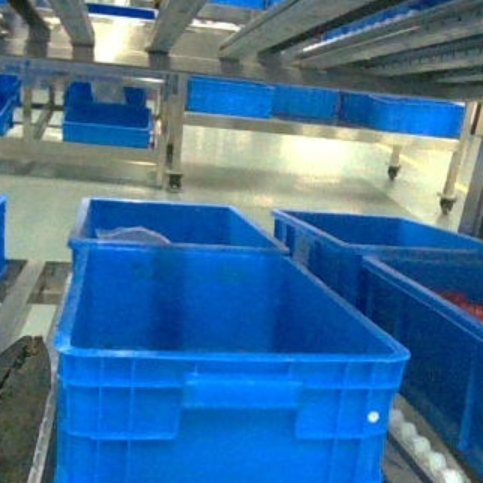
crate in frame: true
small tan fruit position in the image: not in frame
